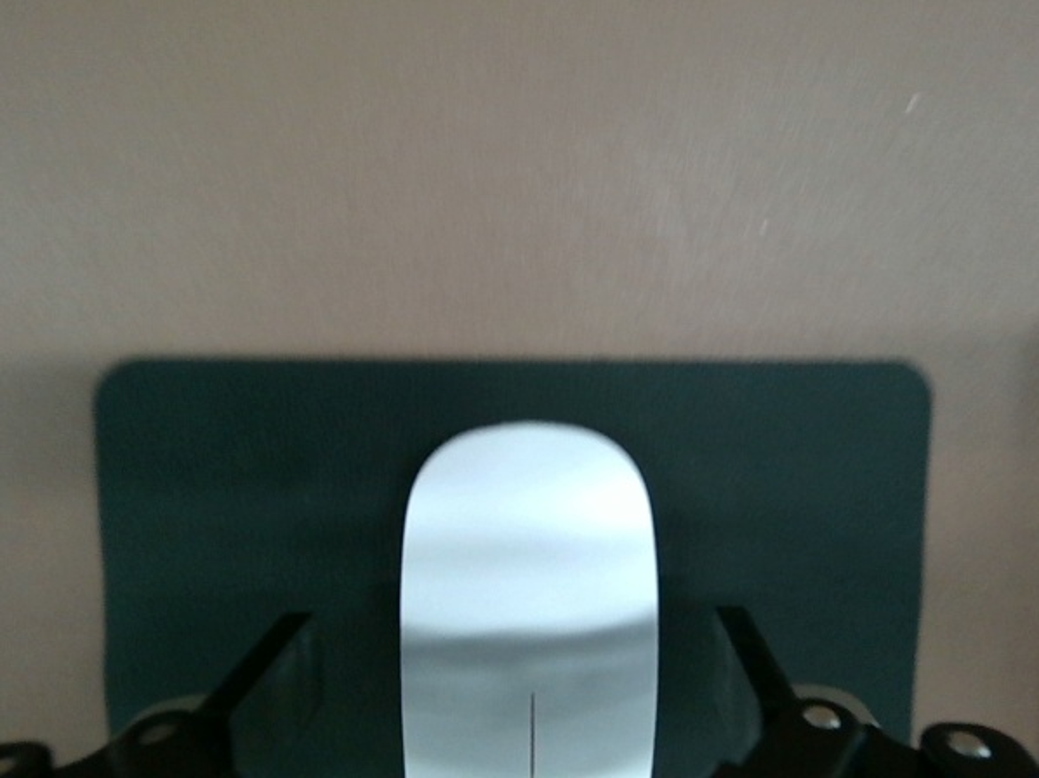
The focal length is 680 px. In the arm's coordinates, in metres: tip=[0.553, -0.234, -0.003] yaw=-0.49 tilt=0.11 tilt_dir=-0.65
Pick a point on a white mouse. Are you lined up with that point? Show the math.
White mouse: at (530, 589)
Where the gripper would land: (519, 623)
Gap right in the picture ≈ 0.002 m
Gap up in the picture ≈ 0.010 m
Picture right, in the arm's axes = (cos(yaw), sin(yaw)) = (cos(-0.49), sin(-0.49)) = (0.882, -0.471)
Picture up, in the arm's axes = (-sin(yaw), cos(yaw)) = (0.471, 0.882)
Move = gap right · picture right + gap up · picture up = 0.002 · (0.882, -0.471) + 0.010 · (0.471, 0.882) = (0.006, 0.008) m
New position = tip + move = (0.553, -0.234) + (0.006, 0.008) = (0.559, -0.226) m
Distance to move = √(0.006² + 0.008²) = 0.010 m
Lined up (within 0.02 m)? 0.010 < 0.02, so yes
